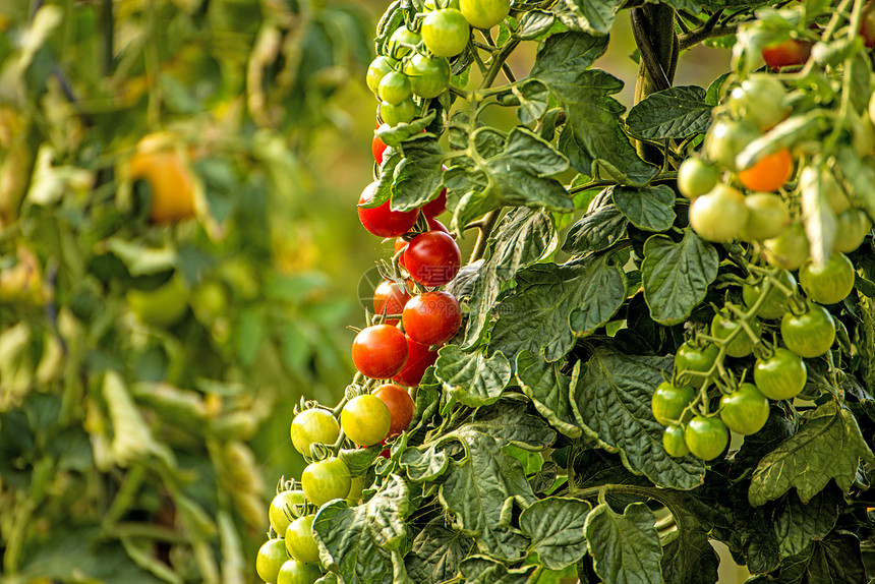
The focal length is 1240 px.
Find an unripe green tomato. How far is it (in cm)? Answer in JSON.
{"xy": [728, 140], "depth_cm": 51.3}
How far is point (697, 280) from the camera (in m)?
0.615
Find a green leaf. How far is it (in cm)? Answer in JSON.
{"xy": [631, 415], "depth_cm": 64.7}
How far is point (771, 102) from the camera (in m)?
0.515
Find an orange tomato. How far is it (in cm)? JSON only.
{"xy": [768, 172], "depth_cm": 51.0}
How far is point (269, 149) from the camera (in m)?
0.542
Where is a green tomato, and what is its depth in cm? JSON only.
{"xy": [828, 279], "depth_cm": 58.9}
